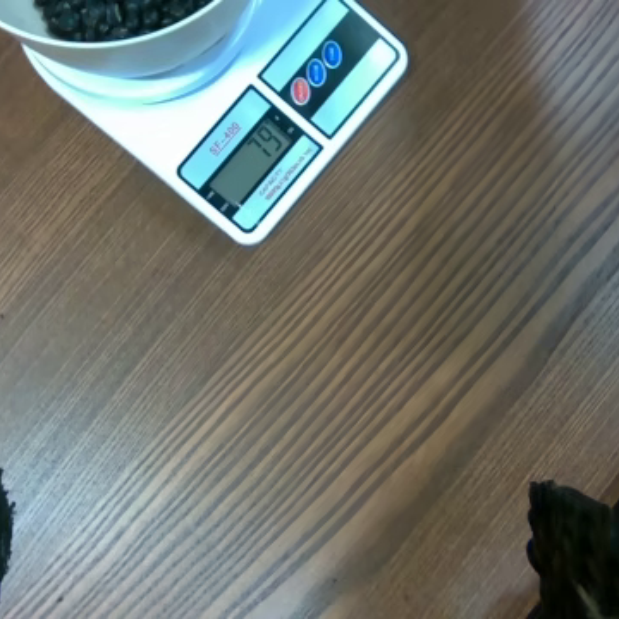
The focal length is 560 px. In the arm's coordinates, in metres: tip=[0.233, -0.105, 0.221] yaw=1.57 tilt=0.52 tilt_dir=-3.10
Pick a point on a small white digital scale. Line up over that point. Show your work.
Small white digital scale: at (236, 122)
Going straight down, the gripper lands at: (291, 395)
Offset right in the picture ≈ -0.031 m
Offset up in the picture ≈ 0.155 m
Picture right, in the arm's axes = (cos(yaw), sin(yaw)) = (cos(1.57), sin(1.57)) = (0.001, 1.000)
Picture up, in the arm's axes = (-sin(yaw), cos(yaw)) = (-1.000, 0.001)
Move = offset right × picture right + offset up × picture up = -0.031 × (0.001, 1.000) + 0.155 × (-1.000, 0.001) = (-0.155, -0.031) m
New position = tip + move = (0.233, -0.105) + (-0.155, -0.031) = (0.078, -0.136) m
Distance to move = √((-0.155)² + (-0.031)²) = 0.158 m
Already lined up (within 0.02 m)? 0.158 ≥ 0.02, so no
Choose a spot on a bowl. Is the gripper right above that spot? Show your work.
Bowl: at (140, 57)
Going straight down, the gripper lands at: (291, 395)
Offset right in the picture ≈ -0.069 m
Offset up in the picture ≈ 0.161 m
Picture right, in the arm's axes = (cos(yaw), sin(yaw)) = (cos(1.57), sin(1.57)) = (0.001, 1.000)
Picture up, in the arm's axes = (-sin(yaw), cos(yaw)) = (-1.000, 0.001)
Move = offset right × picture right + offset up × picture up = -0.069 × (0.001, 1.000) + 0.161 × (-1.000, 0.001) = (-0.161, -0.069) m
New position = tip + move = (0.233, -0.105) + (-0.161, -0.069) = (0.072, -0.174) m
Distance to move = √((-0.161)² + (-0.069)²) = 0.175 m
Lined up (within 0.02 m)? 0.175 ≥ 0.02, so no
